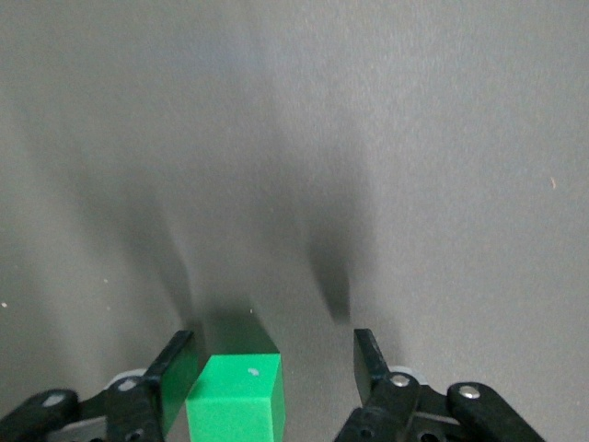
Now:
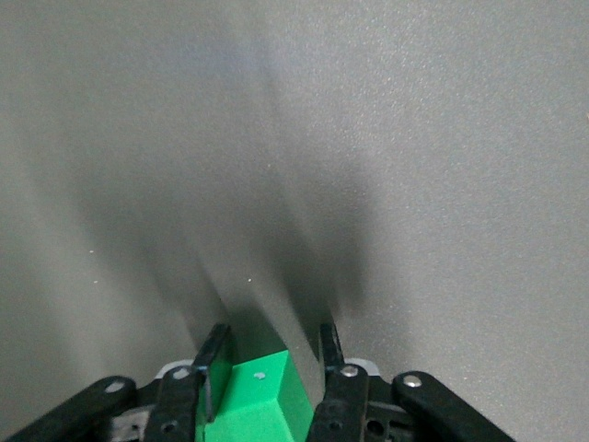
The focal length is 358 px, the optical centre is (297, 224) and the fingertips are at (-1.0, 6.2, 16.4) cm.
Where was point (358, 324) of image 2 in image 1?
[346, 322]
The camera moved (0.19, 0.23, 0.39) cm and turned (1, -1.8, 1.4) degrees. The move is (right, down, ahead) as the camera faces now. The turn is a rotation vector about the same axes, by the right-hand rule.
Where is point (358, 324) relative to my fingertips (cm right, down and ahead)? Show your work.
In image 1: (346, 322)
Lens distortion: small
Without the rotation = (346, 322) rotated by (-1, 1.8, -1.4) degrees = (360, 328)
Disparity in y = 328 - 324 = 4 px, too small to triangulate
Depth by eye ≈ 15.3 cm
Right of the camera = (x - centre x) · depth / focal length = (358 - 297) · 15.3 / 358 = 2.6 cm
Down from the camera = (y - centre y) · depth / focal length = (324 - 224) · 15.3 / 358 = 4.3 cm
From the fingertips = (right, down, depth) - fingertips = (2.6, 4.3, 15.3) - (-1.0, 6.2, 16.4) = (3.6, -1.9, -1.1) cm
Between the fingers? no
